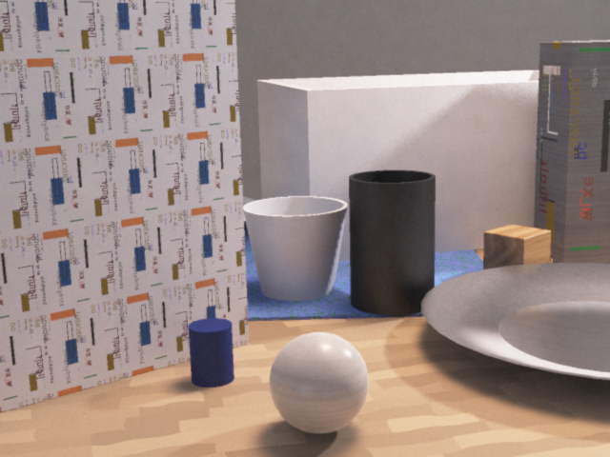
Looking at this photo, what's the depth of the block @ (516, 247) (cm)? 75.0 cm
The ball @ (318, 383) or the mug @ (392, 240): which one is nearer the camera? the ball
Judge whether the cylinder @ (211, 352) lies more than 20 cm away from the camera. (yes/no) yes
How far is the cylinder @ (211, 352) located from the mug @ (392, 240) (cm)? 18.8 cm
